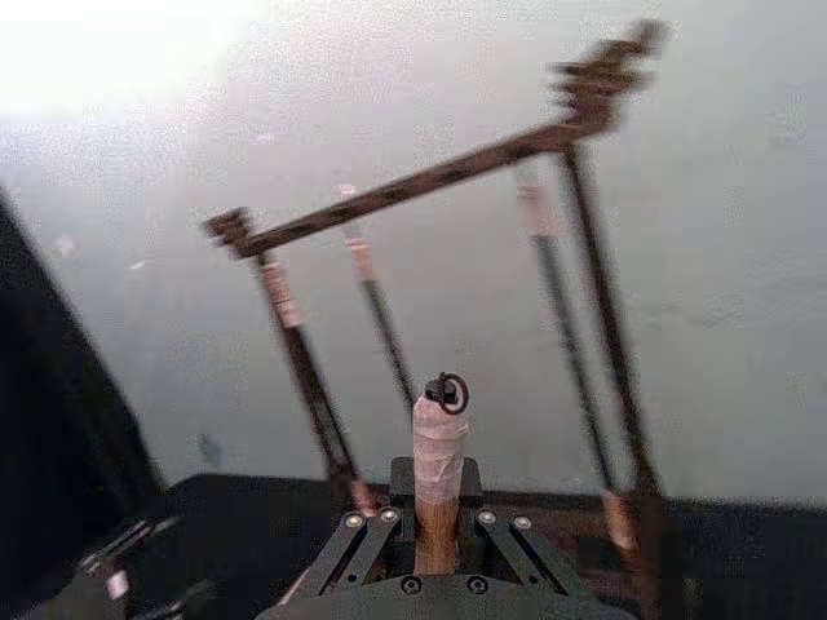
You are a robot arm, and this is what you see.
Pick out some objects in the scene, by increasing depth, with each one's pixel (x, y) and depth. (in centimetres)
1. black stick: [591, 235], 25.6 cm
2. black stick: [543, 237], 26.0 cm
3. black stick: [374, 293], 33.5 cm
4. black stick: [343, 473], 42.6 cm

